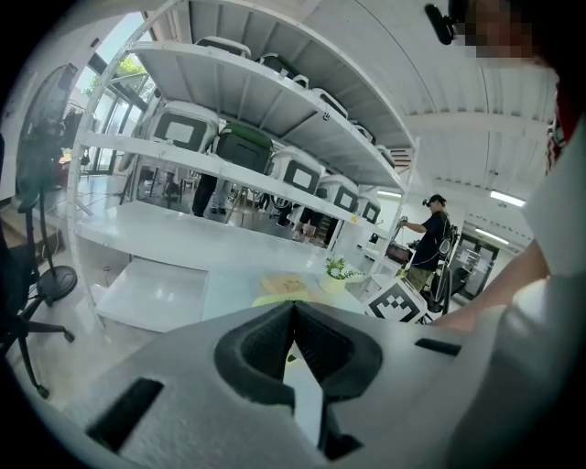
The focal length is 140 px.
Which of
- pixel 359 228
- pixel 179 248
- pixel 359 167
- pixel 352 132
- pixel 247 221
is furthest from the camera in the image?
pixel 247 221

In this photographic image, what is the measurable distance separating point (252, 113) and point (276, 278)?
987mm

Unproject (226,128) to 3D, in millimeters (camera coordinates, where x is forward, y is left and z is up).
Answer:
(529, 313, 500)

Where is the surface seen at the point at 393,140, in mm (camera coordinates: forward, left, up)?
(939, -911, 837)

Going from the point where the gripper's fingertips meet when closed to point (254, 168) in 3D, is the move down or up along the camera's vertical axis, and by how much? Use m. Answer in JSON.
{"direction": "up", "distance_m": 0.388}

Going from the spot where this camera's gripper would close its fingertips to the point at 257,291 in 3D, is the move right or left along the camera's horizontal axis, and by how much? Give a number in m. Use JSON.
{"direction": "left", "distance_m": 0.127}

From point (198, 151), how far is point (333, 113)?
2.085ft

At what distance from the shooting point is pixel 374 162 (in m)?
0.78

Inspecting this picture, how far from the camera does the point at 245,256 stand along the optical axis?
0.67 m

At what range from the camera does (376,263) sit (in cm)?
111.8

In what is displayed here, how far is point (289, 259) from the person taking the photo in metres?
0.85

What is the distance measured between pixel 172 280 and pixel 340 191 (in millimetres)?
981

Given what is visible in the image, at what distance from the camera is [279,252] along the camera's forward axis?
2.953 ft

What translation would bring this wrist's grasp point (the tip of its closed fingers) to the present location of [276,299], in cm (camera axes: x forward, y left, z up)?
(13.6, 3.9, -7.2)

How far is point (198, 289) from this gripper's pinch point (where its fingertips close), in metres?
0.44

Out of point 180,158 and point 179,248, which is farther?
point 179,248

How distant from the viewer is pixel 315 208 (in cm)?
63.4

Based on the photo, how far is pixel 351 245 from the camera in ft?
5.12

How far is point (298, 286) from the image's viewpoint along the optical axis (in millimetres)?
485

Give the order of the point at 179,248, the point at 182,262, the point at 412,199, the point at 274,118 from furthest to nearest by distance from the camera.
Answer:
1. the point at 412,199
2. the point at 274,118
3. the point at 179,248
4. the point at 182,262

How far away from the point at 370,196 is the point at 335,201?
0.37 m

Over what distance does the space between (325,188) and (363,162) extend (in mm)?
357

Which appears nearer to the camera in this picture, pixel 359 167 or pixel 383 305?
pixel 383 305

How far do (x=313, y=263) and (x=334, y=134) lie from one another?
0.82 metres

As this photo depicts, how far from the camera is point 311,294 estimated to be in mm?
462

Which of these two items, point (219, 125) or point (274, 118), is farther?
point (274, 118)

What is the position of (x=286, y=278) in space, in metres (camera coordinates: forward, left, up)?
(0.508, 0.023, -0.174)
